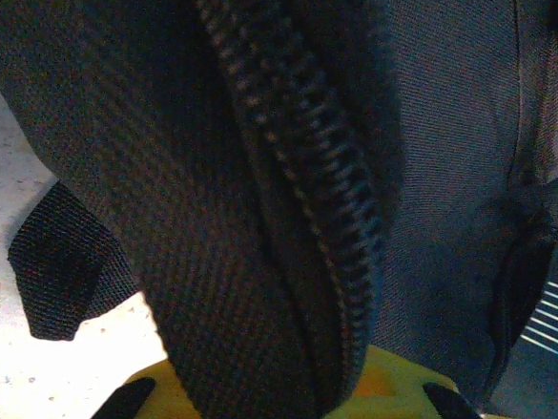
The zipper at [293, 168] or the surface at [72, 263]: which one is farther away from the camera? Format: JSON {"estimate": "surface at [72, 263]"}
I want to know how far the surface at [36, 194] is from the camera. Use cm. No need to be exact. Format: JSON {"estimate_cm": 10}
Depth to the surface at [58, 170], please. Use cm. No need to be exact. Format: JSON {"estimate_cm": 9}
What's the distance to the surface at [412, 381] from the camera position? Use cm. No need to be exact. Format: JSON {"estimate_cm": 6}
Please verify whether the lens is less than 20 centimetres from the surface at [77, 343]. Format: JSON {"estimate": true}
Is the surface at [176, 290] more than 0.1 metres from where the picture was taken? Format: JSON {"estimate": false}
